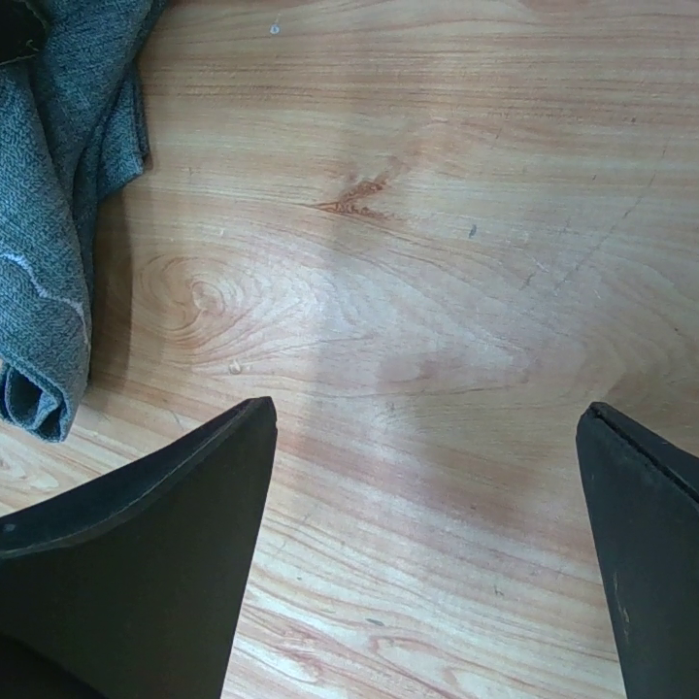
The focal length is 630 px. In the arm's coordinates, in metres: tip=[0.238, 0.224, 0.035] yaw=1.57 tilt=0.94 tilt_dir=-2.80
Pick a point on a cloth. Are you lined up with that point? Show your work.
Cloth: pixel (25, 142)
Spot straight below the gripper: (459, 408)
Error right in the image ≈ -0.126 m
Error up in the image ≈ 0.079 m
Image right, in the arm's axes = (cos(yaw), sin(yaw)) = (cos(1.57), sin(1.57)) = (0.001, 1.000)
Image up, in the arm's axes = (-sin(yaw), cos(yaw)) = (-1.000, 0.001)
Move = error right * image right + error up * image up = -0.126 * (0.001, 1.000) + 0.079 * (-1.000, 0.001) = (-0.079, -0.126) m
New position = tip + move = (0.238, 0.224) + (-0.079, -0.126) = (0.159, 0.098) m
Length of the move = sqrt((-0.079)^2 + (-0.126)^2) = 0.149 m
Lined up (within 0.02 m)? 0.149 >= 0.02, so no
